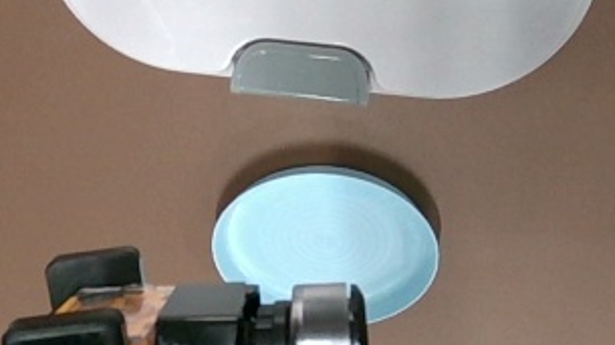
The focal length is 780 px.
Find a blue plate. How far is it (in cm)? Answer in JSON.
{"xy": [311, 224], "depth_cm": 64.0}
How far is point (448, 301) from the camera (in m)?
0.701
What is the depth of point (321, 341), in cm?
25.4
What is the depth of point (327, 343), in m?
0.253
